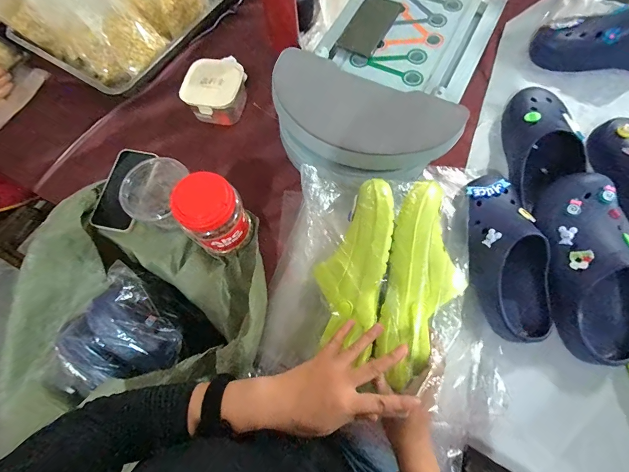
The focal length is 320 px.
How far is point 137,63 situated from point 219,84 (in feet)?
0.644

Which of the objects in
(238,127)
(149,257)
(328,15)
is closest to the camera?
(149,257)

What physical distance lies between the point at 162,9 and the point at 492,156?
28.37 inches

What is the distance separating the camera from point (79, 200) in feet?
1.810

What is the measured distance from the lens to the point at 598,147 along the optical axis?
0.544 metres

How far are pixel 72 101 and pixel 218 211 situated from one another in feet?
1.520

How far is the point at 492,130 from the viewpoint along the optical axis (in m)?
0.614

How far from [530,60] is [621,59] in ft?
0.496

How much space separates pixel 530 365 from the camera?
46.0cm

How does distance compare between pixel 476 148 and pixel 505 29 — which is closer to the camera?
pixel 476 148

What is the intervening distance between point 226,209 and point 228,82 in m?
0.296

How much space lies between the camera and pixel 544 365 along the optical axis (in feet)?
1.494

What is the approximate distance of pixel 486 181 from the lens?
1.748 feet

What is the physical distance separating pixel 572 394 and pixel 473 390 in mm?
131

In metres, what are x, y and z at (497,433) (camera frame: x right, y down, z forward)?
(0.254, 0.275, 0.448)

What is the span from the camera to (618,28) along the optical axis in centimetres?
57.3

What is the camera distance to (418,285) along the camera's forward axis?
0.416 meters

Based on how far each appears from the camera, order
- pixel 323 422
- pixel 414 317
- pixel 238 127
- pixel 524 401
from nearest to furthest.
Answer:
pixel 323 422 < pixel 414 317 < pixel 524 401 < pixel 238 127

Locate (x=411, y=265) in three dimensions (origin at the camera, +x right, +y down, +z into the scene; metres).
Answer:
(0.128, 0.039, 0.425)

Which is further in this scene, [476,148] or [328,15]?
[328,15]

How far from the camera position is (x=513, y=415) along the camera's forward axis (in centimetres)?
44.8

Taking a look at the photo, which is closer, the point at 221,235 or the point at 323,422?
the point at 323,422

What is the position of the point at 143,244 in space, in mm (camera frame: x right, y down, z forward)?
(-298, 15, 561)
